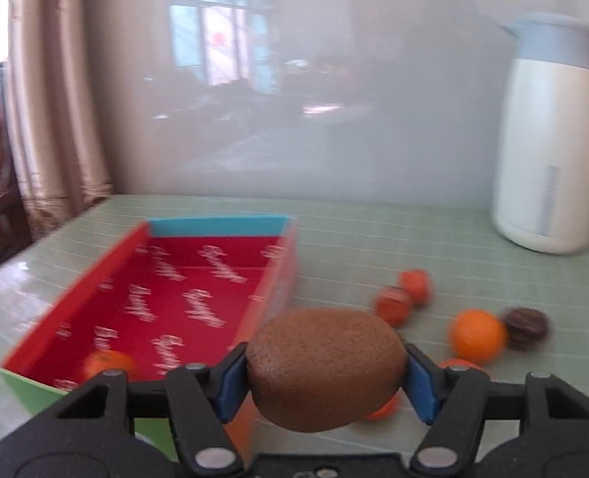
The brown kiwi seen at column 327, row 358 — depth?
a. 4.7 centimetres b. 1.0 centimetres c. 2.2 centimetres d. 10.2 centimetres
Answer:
d
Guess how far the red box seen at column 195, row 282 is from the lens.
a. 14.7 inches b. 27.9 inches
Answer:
a
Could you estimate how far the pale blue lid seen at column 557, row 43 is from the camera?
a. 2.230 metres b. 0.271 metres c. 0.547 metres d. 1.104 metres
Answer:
b
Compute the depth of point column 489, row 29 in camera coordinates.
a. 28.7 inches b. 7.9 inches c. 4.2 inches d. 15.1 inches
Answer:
d
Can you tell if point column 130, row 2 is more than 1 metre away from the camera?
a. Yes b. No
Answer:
b
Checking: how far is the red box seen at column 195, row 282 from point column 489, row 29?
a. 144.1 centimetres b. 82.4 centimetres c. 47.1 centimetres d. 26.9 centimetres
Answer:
c
